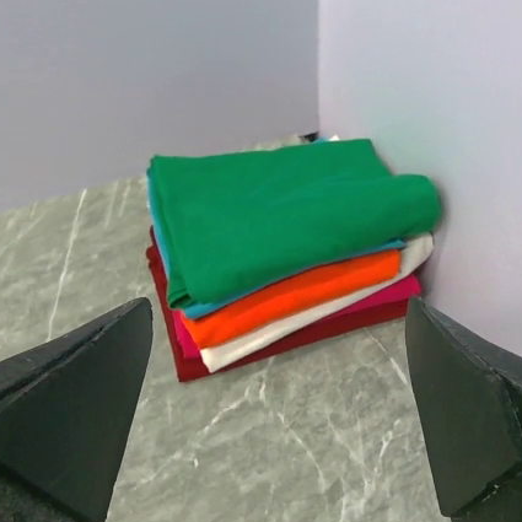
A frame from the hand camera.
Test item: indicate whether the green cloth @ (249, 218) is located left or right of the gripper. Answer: Left
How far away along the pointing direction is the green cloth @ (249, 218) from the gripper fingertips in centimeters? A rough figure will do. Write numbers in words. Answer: Twenty-four centimetres
